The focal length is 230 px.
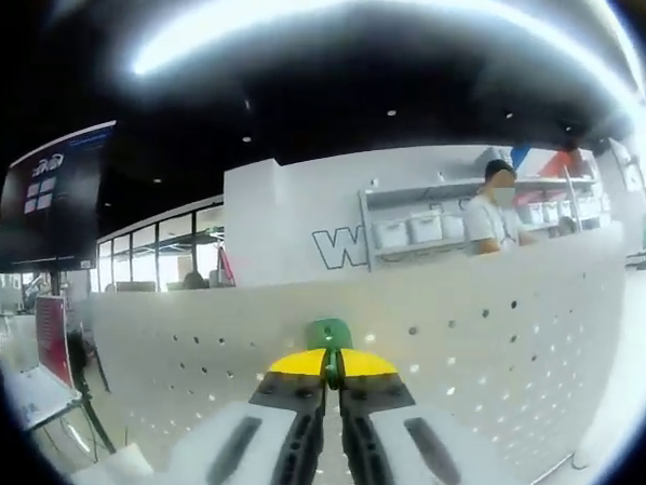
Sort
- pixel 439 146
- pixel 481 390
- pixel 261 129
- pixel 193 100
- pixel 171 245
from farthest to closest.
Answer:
pixel 171 245, pixel 439 146, pixel 261 129, pixel 193 100, pixel 481 390

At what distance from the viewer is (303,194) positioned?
2811mm

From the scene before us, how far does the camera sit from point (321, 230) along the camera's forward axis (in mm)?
2731

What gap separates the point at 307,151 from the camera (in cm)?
271.4

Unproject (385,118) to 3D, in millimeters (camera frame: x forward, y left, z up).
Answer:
(2201, -679, 1379)

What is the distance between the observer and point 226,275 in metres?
2.489

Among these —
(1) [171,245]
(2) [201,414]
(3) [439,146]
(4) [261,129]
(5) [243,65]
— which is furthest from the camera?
(1) [171,245]

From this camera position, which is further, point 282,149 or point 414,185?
point 282,149

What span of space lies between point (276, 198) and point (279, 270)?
33.90 inches

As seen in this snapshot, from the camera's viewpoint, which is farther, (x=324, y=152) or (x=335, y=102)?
(x=324, y=152)

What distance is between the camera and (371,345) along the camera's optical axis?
4.86 inches

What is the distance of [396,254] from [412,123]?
1554 mm

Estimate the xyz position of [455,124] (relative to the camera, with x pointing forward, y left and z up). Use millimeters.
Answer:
(2207, -1624, 1463)

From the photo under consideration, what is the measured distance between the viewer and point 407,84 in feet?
5.629

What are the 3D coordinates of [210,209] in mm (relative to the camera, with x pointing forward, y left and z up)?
(3620, 1971, 582)

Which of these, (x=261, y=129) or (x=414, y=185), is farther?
(x=261, y=129)

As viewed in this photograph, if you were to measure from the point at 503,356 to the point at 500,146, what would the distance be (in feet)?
12.305

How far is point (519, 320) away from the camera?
108mm

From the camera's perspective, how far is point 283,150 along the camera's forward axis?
265.1 centimetres

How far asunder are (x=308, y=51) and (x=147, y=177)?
2761 mm

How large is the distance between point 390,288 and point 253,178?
290.1cm

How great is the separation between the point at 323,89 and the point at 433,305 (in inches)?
87.50

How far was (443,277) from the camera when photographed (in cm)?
12.2
